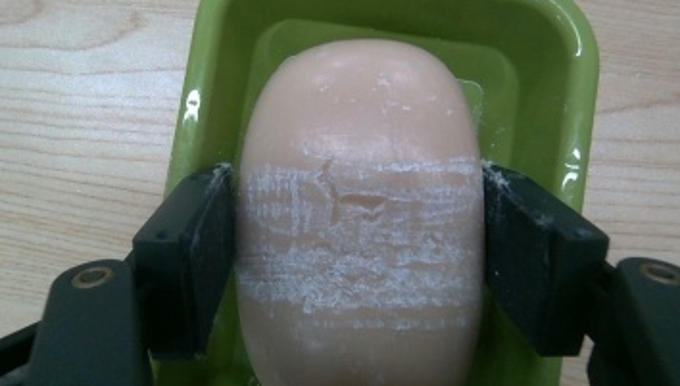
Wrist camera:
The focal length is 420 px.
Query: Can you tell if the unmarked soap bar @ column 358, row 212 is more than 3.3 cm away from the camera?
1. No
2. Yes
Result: 2. Yes
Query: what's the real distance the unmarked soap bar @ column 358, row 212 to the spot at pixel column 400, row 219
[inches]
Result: 0.3 in.
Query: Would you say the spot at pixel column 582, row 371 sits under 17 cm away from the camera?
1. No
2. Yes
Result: 2. Yes
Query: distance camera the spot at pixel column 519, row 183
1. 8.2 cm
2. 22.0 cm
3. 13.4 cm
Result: 1. 8.2 cm
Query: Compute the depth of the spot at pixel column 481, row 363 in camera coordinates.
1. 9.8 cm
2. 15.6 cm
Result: 1. 9.8 cm
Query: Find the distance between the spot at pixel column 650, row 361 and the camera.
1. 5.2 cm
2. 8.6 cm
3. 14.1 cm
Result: 1. 5.2 cm
